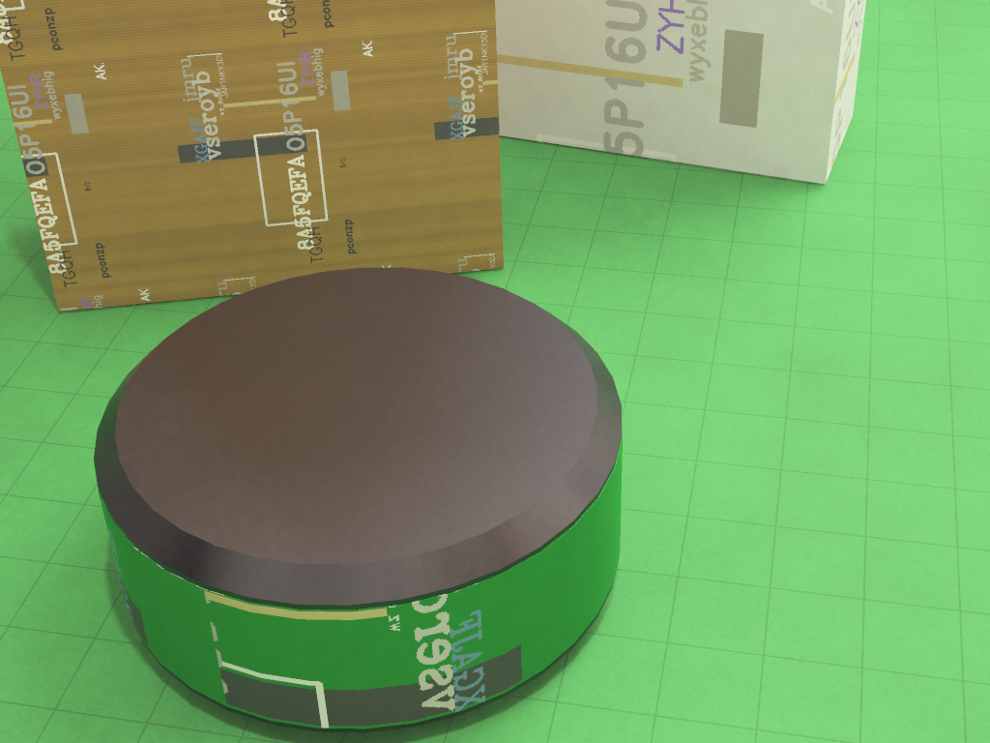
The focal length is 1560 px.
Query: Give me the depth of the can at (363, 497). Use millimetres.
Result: ~230mm
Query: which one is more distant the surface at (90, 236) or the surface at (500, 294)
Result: The surface at (90, 236)
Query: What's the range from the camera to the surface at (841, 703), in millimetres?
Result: ~241mm
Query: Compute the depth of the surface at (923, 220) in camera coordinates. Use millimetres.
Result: ~354mm
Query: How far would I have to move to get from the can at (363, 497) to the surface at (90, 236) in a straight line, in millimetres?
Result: ~123mm
